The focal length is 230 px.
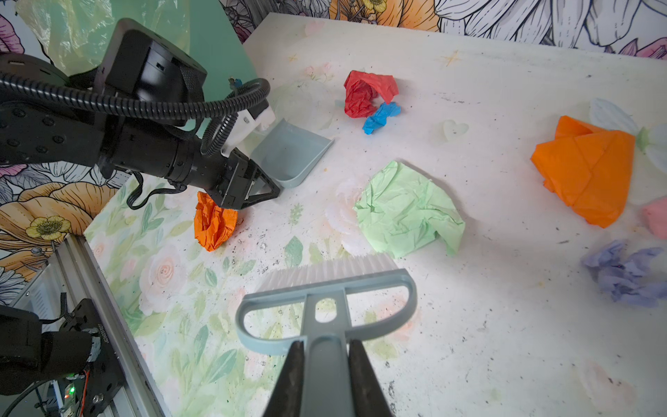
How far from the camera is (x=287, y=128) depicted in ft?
1.46

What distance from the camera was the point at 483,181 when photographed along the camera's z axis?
0.967 ft

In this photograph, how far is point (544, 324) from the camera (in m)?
0.23

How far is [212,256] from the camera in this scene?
39.1cm

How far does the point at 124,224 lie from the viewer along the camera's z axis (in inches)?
19.73

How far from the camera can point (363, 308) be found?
28.6cm

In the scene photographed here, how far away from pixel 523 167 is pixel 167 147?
412mm

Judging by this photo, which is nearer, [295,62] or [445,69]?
[445,69]

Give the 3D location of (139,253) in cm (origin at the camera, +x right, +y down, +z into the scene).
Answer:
(-36.2, 6.0, 45.3)

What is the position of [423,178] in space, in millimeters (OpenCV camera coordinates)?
(126, -51, 303)

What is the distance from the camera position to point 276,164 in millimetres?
420

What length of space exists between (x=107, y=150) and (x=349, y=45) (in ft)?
1.49

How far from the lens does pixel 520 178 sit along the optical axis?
28.3 centimetres

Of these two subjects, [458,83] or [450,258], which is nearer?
[450,258]

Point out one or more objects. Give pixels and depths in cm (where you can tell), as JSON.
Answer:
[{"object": "green wad", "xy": [407, 209], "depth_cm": 29.4}, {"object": "grey brush", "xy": [327, 285]}]

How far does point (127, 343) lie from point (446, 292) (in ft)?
1.63

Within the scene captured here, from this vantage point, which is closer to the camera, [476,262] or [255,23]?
[476,262]

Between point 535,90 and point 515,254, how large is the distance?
22.2 cm
